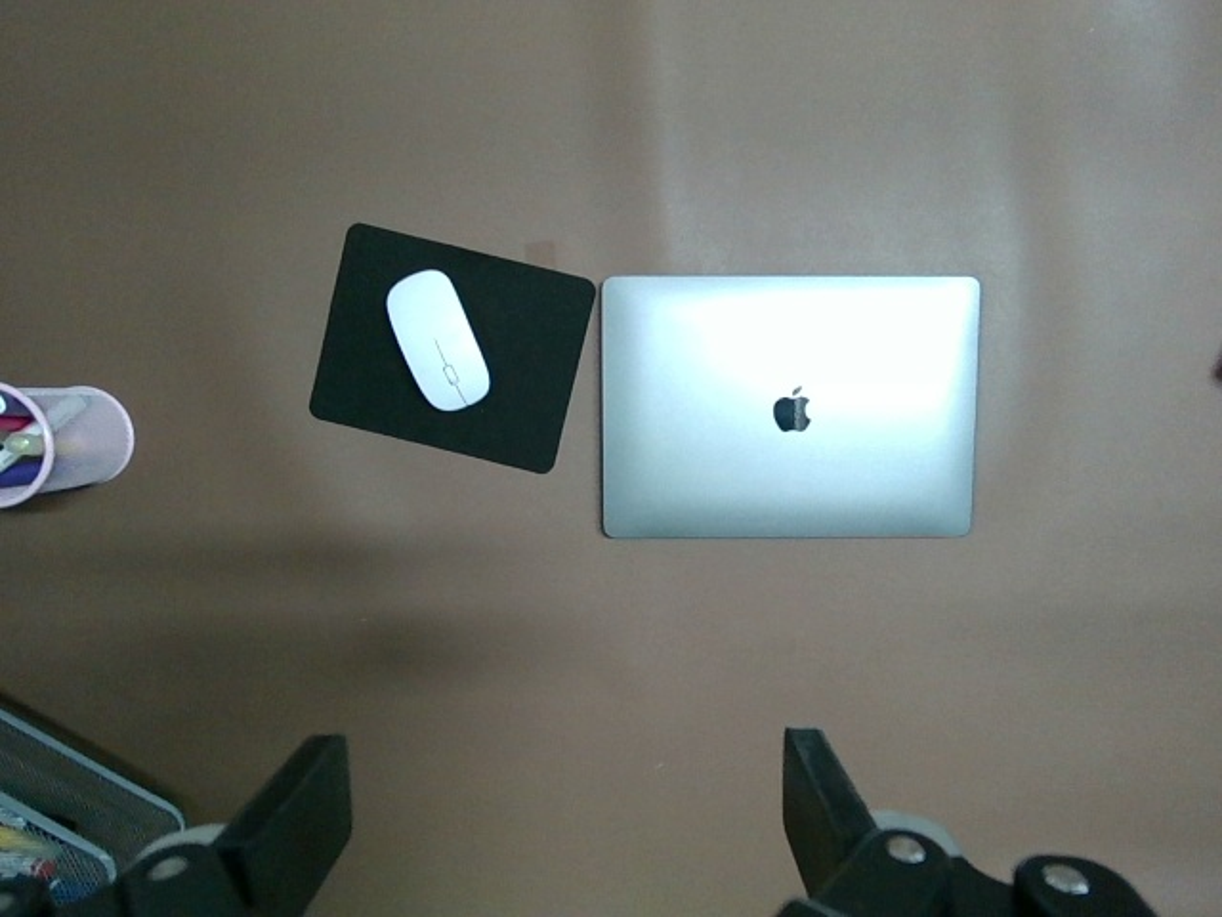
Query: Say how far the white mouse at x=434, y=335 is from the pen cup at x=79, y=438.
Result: Somewhere around 28.2 centimetres.
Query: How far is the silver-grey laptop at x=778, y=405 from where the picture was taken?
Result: Roughly 59.8 centimetres.
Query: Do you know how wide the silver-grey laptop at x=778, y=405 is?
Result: I'd say 20.8 centimetres.
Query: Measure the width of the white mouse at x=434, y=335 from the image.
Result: 5.7 centimetres, roughly.
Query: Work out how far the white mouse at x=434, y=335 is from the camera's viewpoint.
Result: It's 58.1 centimetres away.
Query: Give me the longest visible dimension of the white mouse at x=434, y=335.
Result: Roughly 11.3 centimetres.
